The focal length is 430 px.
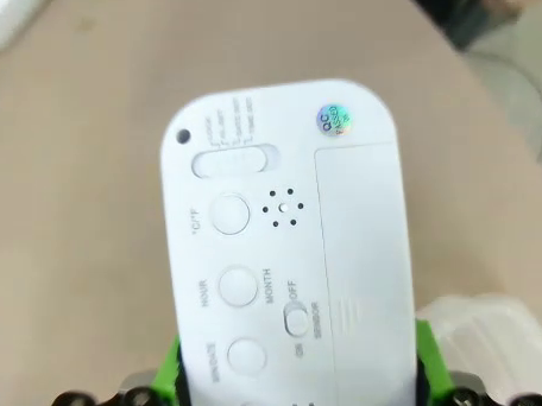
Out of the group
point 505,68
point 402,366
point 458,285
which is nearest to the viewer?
point 402,366

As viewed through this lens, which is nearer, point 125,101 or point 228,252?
point 228,252

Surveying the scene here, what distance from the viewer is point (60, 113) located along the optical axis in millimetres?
368

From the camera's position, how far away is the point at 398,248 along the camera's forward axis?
0.108m

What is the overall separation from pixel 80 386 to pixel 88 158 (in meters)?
0.223

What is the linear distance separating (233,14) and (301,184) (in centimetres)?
29.2

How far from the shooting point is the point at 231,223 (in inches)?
4.37

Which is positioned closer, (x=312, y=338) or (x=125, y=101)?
(x=312, y=338)

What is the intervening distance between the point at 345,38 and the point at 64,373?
1.345 ft

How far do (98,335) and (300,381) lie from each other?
318mm

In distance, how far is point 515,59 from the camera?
3.956 feet

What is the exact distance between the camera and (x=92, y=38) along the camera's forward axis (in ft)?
1.195

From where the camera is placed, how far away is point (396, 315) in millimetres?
108

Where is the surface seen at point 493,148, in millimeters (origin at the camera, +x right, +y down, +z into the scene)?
(188, -46, 329)

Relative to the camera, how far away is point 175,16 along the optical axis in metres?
0.356

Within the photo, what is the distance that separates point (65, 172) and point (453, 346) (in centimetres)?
38.1

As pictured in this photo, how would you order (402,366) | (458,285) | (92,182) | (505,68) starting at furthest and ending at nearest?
(505,68)
(92,182)
(458,285)
(402,366)

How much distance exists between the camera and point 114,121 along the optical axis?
36.3 centimetres

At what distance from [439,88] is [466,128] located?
0.041 meters

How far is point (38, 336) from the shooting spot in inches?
14.81

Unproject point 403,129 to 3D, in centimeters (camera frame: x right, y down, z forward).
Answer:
(10.8, -6.0, 33.8)

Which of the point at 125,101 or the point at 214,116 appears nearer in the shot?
the point at 214,116

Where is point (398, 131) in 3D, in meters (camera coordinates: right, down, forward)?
(0.104, -0.059, 0.338)
